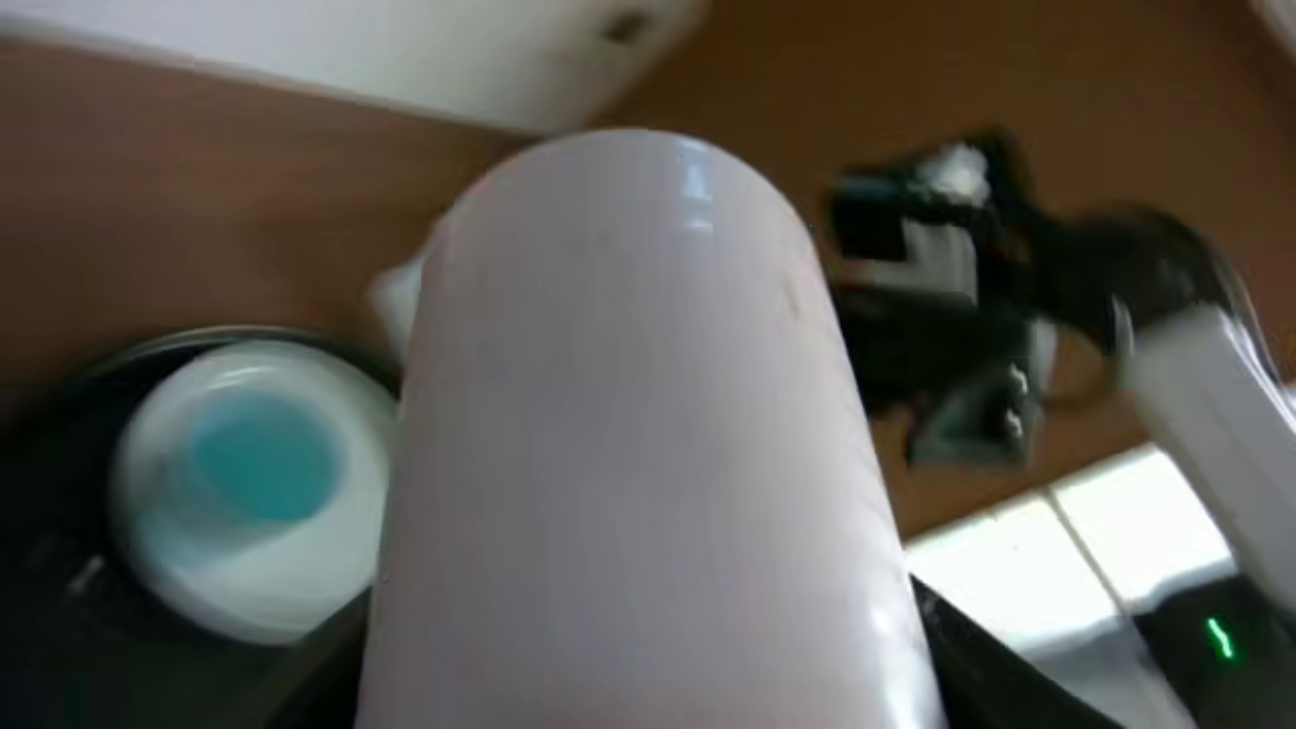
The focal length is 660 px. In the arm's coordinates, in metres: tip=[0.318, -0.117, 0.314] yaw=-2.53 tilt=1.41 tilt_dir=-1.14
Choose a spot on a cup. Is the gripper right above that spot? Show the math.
Cup: pixel (630, 446)
Where the gripper would land: (642, 598)
Offset right in the image ≈ -0.027 m
Offset up in the image ≈ -0.004 m
Image right, in the arm's axes = (cos(yaw), sin(yaw)) = (cos(-2.53), sin(-2.53)) = (-0.819, -0.574)
Image up, in the arm's axes = (-sin(yaw), cos(yaw)) = (0.574, -0.819)
Move = offset right × image right + offset up × image up = -0.027 × (-0.819, -0.574) + (-0.004) × (0.574, -0.819) = (0.020, 0.019) m
New position = tip + move = (0.318, -0.117) + (0.020, 0.019) = (0.338, -0.098) m
Length of the move = √(0.020² + 0.019²) = 0.028 m
Lined up (within 0.02 m)? 0.028 ≥ 0.02, so no
